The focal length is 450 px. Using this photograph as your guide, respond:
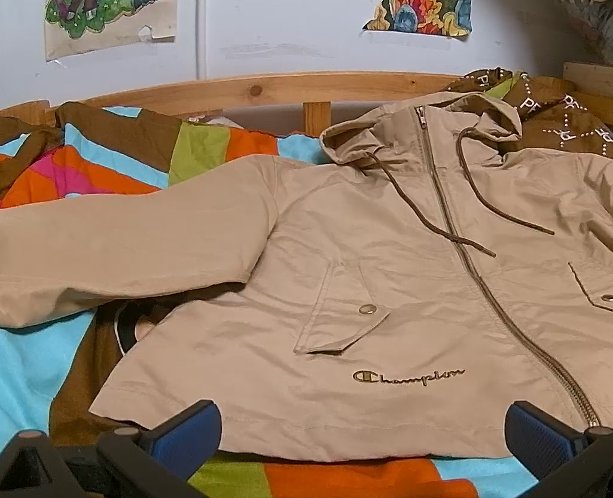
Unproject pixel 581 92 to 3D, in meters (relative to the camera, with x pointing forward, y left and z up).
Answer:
(0.778, -0.570, 0.355)

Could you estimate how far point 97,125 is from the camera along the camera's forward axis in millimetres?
540

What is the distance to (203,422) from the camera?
4.79 inches

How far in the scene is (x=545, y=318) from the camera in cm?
34.7

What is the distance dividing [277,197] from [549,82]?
65.1 centimetres

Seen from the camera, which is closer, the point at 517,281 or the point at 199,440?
the point at 199,440

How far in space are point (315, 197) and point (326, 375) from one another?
1.049 ft

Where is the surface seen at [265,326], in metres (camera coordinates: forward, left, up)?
(0.338, 0.032, -0.059)

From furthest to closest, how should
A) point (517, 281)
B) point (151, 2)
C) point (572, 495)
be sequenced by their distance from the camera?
1. point (151, 2)
2. point (517, 281)
3. point (572, 495)

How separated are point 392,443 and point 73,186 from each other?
0.417 meters

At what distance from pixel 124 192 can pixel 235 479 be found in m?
0.380

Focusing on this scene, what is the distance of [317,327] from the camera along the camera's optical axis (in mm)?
348

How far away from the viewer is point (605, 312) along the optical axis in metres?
0.343

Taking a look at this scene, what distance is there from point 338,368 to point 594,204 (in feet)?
1.459

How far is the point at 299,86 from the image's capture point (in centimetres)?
74.3

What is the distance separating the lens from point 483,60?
838mm

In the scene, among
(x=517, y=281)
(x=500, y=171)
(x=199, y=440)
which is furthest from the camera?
(x=500, y=171)

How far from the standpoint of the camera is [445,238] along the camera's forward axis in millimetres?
512

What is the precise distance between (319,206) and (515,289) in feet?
0.856

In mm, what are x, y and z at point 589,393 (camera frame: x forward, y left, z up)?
(233, -182, -91)

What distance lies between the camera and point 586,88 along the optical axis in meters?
0.762

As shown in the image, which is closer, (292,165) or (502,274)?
(502,274)

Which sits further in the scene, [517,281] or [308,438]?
[517,281]
